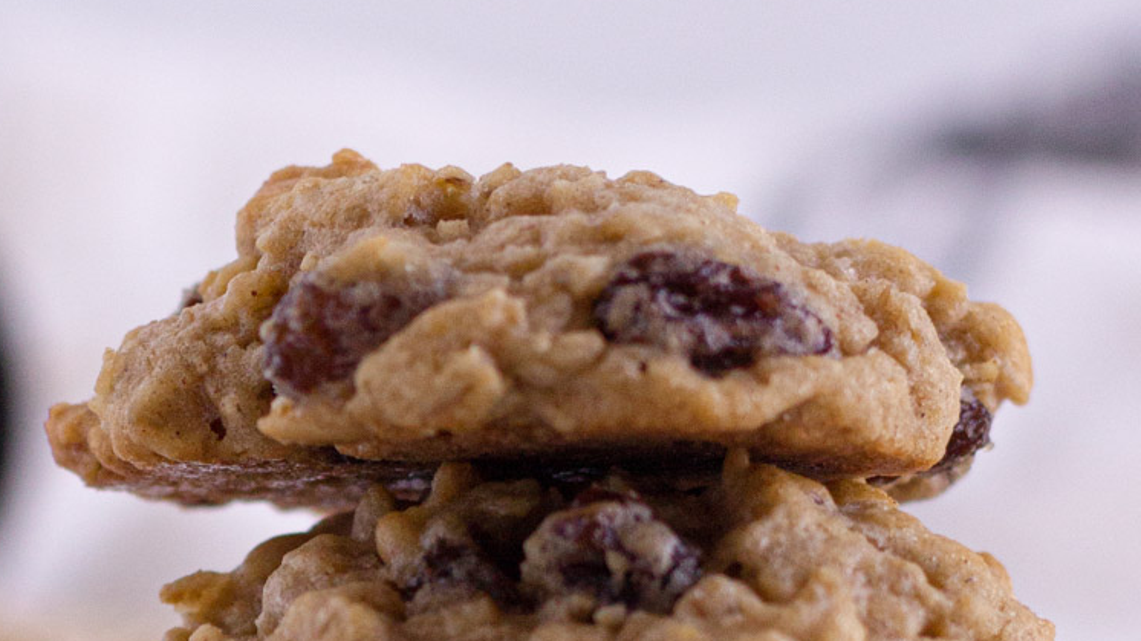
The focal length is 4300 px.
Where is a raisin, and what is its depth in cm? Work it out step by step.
Location: (707, 311)
Opposite edges: (603, 291), (834, 335)
Span in the image = √((834 − 603)² + (335 − 291)²) = 235 px
True span ≈ 1.6 cm
Depth = focal length × true span / span in the image = 4300 × 1.6 / 235 = 29.3 cm
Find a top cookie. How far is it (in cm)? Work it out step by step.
Location: (537, 341)
Opposite edges: (58, 407), (1023, 341)
Span in the image = √((1023 − 58)² + (407 − 341)²) = 967 px
True span ≈ 6.6 cm
Depth = focal length × true span / span in the image = 4300 × 6.6 / 967 = 29.3 cm
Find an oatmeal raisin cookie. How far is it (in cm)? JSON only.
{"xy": [575, 635], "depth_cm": 29.2}
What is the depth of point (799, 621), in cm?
29.1
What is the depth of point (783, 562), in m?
0.296
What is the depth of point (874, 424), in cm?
29.4
